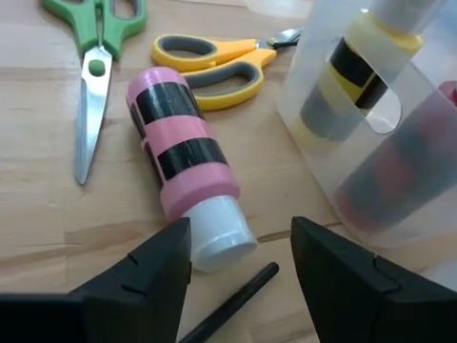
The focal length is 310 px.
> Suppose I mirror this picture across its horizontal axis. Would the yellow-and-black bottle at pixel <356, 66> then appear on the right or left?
right
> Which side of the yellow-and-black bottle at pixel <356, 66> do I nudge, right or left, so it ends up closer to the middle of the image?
right
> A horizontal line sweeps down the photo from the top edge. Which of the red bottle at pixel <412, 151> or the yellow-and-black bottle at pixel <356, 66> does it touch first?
the yellow-and-black bottle
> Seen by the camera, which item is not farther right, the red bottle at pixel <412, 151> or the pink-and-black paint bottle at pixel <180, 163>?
the pink-and-black paint bottle
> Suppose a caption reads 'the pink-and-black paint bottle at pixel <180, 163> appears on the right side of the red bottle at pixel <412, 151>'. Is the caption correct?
no
